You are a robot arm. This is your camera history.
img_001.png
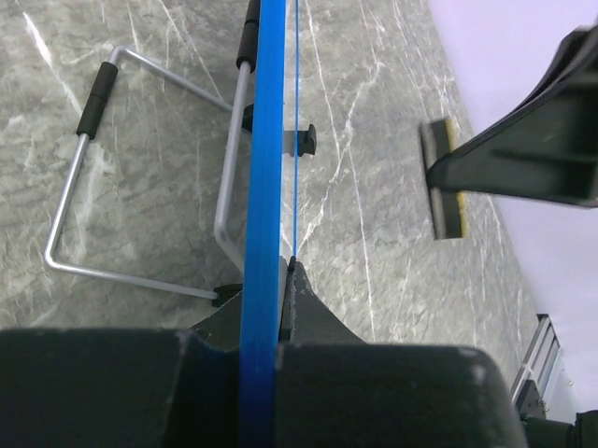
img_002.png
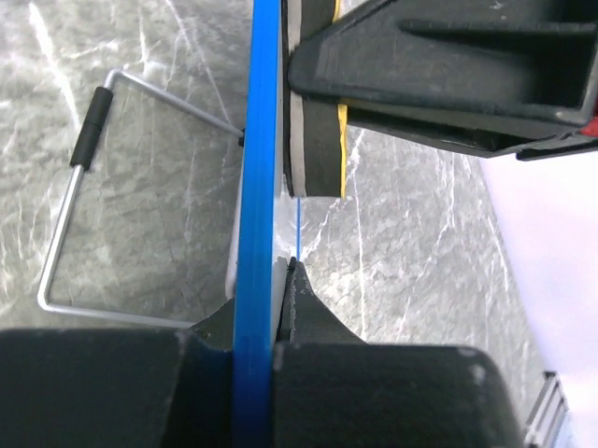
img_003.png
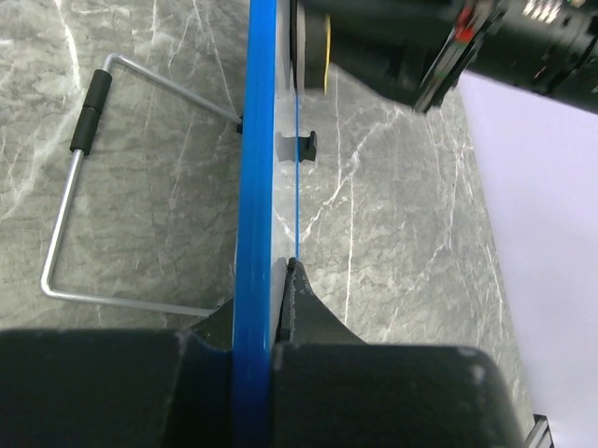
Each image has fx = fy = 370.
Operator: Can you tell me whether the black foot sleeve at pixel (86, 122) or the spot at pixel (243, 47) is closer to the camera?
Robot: The closer one is the black foot sleeve at pixel (86, 122).
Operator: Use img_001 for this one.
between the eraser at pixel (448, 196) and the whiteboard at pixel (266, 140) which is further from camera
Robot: It's the eraser.
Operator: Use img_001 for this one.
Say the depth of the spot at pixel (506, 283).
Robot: Approximately 617 mm.
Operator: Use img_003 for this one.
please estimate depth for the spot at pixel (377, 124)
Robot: It's roughly 443 mm from the lens.
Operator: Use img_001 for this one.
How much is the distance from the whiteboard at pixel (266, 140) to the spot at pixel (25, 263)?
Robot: That's roughly 183 mm.
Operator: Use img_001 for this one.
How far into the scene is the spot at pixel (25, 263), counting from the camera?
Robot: Around 190 mm.
